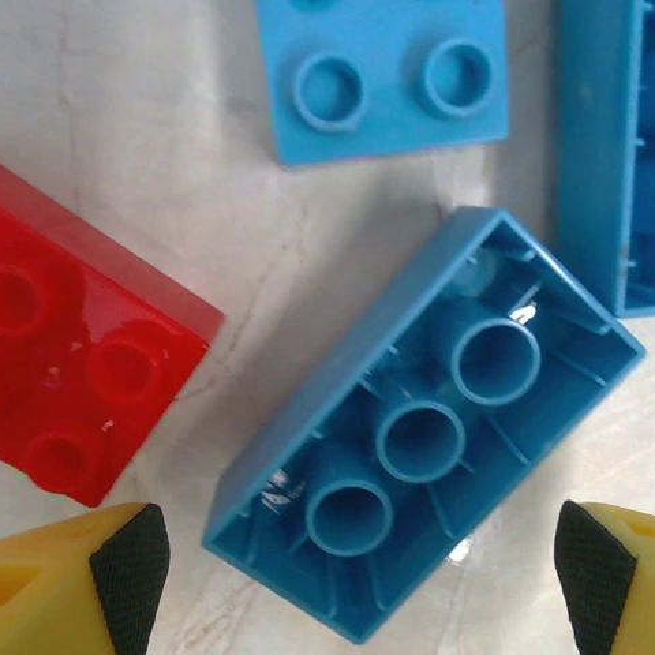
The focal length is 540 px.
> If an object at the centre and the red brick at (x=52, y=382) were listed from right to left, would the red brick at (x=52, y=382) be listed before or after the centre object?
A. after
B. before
A
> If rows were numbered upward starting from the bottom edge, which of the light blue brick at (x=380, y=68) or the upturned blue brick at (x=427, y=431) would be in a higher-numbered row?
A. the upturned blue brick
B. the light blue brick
B
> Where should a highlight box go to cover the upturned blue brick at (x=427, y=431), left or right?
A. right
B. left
A
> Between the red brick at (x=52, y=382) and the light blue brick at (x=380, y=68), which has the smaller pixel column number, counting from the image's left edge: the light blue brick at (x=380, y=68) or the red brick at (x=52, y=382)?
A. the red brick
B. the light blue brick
A
